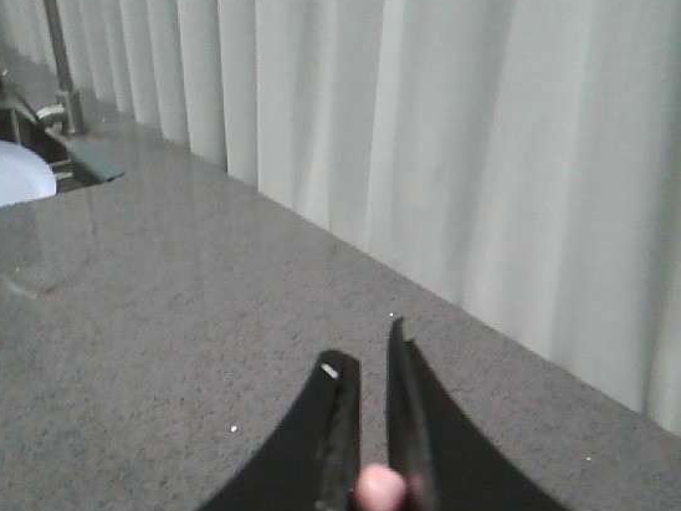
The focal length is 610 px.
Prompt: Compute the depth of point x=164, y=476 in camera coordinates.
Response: The depth is 57.4 centimetres.

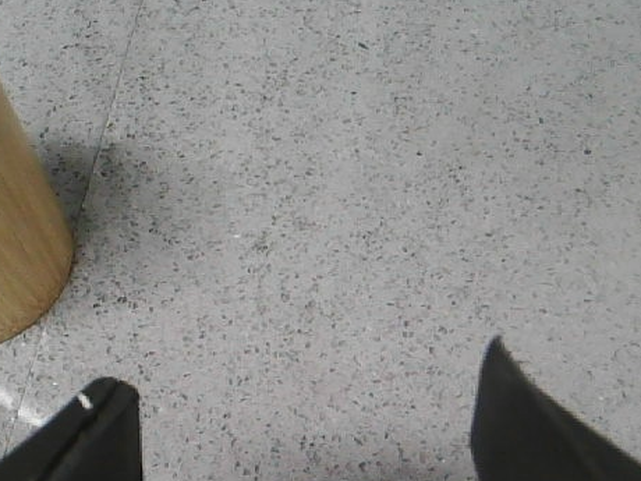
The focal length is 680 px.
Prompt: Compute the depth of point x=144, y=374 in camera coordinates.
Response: The depth is 27.4 centimetres.

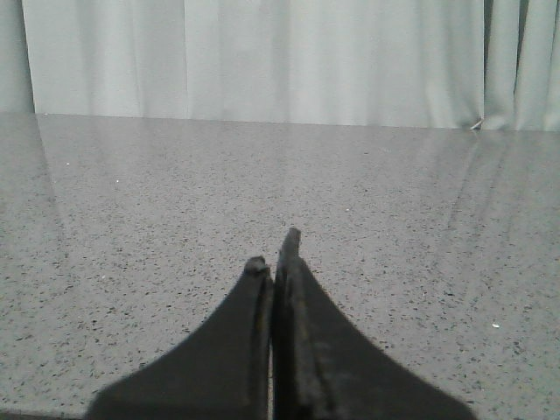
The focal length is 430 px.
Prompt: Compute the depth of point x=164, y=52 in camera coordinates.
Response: The depth is 74.9 centimetres.

